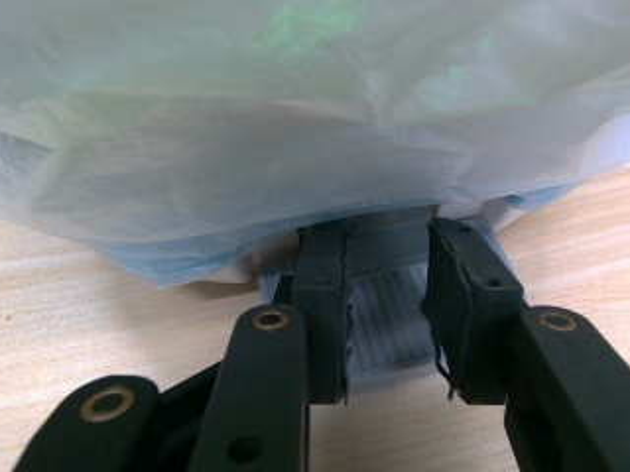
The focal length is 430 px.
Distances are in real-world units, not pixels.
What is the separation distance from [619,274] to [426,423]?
0.089 m

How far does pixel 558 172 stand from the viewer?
83mm

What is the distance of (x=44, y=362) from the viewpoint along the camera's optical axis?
13.3cm

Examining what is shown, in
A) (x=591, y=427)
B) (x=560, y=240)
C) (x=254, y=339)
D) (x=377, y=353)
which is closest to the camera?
(x=591, y=427)

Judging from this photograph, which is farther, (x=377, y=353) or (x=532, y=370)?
(x=377, y=353)

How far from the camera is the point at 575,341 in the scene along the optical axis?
6.0cm

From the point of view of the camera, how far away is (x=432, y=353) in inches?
3.88

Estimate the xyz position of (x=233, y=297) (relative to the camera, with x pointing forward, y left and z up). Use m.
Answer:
(0.135, 0.025, -0.019)

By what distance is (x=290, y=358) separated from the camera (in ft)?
0.202

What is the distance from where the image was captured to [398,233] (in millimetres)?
121

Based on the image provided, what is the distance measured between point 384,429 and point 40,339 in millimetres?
107

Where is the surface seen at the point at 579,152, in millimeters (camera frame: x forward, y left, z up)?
(80, -52, 17)

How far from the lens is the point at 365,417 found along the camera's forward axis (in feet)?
0.382

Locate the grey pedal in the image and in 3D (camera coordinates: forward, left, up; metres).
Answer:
(384, 315), at (0.107, -0.018, -0.020)

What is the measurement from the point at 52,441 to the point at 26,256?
0.127m

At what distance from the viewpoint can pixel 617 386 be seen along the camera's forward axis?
0.167 feet

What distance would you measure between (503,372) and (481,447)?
0.193ft

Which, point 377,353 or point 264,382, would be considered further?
point 377,353
